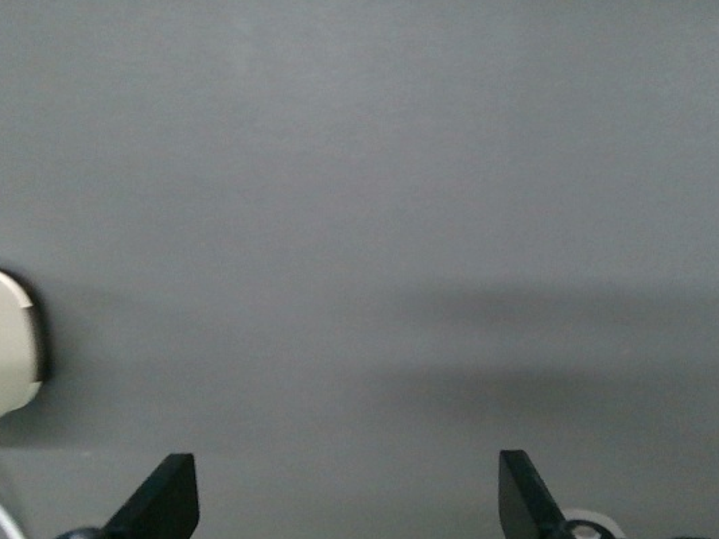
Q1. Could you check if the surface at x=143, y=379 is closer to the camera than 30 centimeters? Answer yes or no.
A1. no

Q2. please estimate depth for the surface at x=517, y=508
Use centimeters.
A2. Its depth is about 12.7 centimeters.

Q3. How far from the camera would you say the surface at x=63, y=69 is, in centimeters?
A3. Looks like 43.5 centimeters.

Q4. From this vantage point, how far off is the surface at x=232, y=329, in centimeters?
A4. It's about 46.6 centimeters away.

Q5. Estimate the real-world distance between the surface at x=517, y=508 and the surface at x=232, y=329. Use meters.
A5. Just about 0.372 meters.

